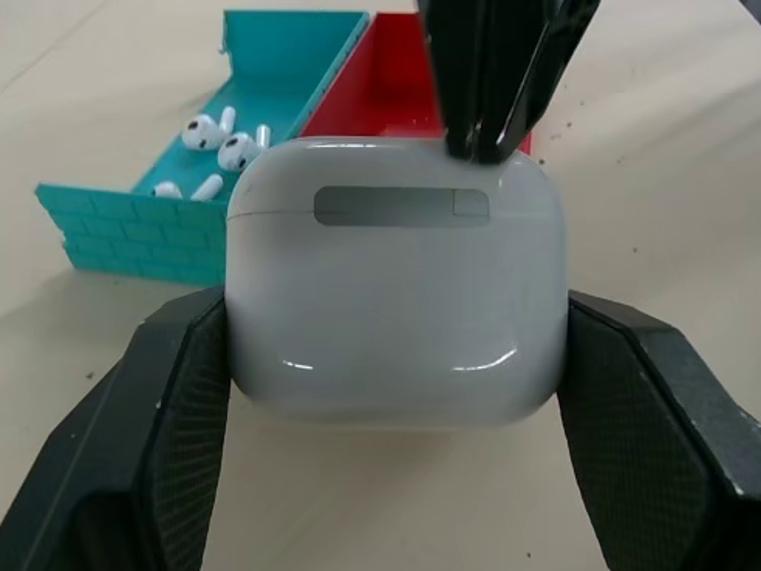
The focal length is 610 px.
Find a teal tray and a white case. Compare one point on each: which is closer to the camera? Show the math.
Teal tray: at (204, 158), depth ≈ 27.2 cm
White case: at (395, 282), depth ≈ 8.8 cm
Comparison: 8.8 < 27.2
Closer: white case
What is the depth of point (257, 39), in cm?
31.8
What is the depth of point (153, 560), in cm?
6.3
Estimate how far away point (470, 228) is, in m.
0.09
